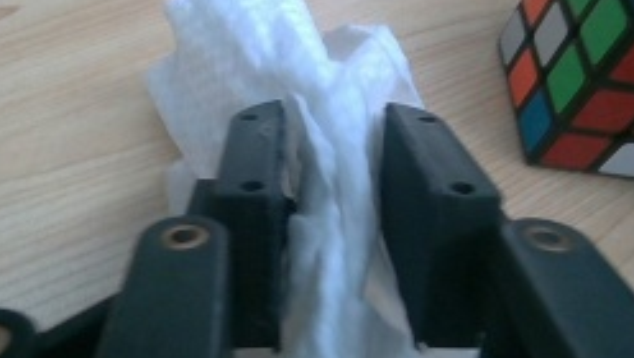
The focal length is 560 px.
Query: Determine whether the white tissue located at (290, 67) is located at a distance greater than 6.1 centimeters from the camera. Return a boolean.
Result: true
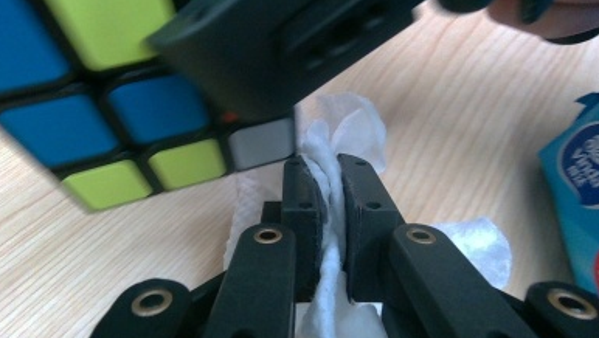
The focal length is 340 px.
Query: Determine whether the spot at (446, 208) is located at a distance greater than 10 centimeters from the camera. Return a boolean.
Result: true
